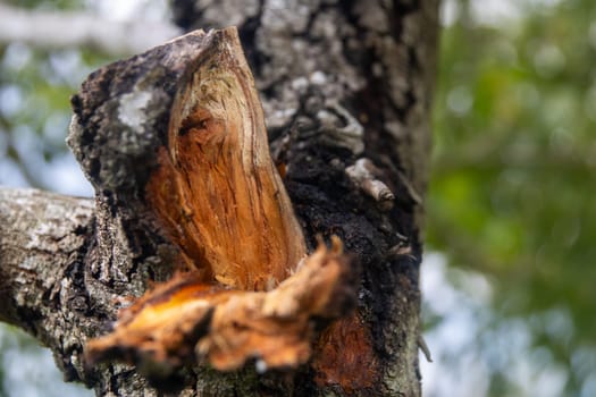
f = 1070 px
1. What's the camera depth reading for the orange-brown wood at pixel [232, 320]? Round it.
51 centimetres
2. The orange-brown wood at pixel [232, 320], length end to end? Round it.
13 centimetres
